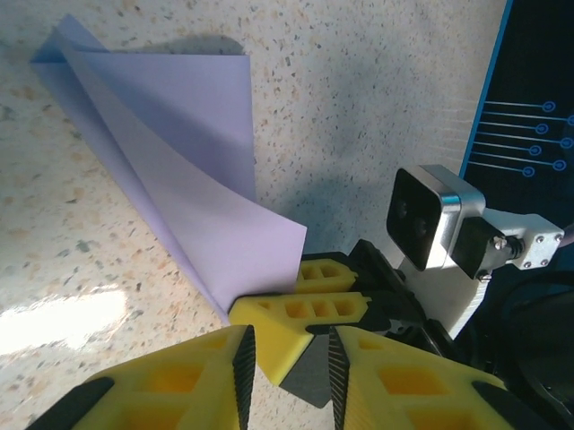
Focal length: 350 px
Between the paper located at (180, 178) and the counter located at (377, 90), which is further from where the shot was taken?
counter
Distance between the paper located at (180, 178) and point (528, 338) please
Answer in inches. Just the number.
7.6
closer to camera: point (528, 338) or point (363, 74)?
point (528, 338)
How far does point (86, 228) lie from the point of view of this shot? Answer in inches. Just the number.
4.5
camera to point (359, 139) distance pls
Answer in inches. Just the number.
10.0
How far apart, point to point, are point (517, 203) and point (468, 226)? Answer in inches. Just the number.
22.2
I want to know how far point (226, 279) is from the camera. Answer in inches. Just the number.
6.1
